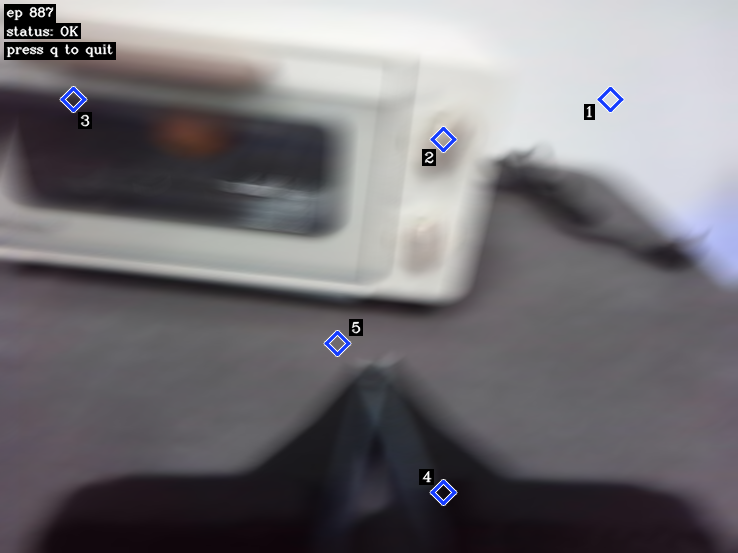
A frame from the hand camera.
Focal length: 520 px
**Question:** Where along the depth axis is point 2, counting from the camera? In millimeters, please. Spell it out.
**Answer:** Three hundred twenty-eight millimetres.

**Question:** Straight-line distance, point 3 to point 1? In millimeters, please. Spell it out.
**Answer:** Six hundred ninety-five millimetres.

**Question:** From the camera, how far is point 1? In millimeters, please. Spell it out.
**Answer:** Seven hundred fifty-six millimetres.

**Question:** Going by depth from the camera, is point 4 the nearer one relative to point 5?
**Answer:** Yes.

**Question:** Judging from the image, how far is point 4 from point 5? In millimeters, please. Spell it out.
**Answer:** Three hundred twenty-three millimetres.

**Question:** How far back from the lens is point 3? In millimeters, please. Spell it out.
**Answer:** Three hundred twenty-four millimetres.

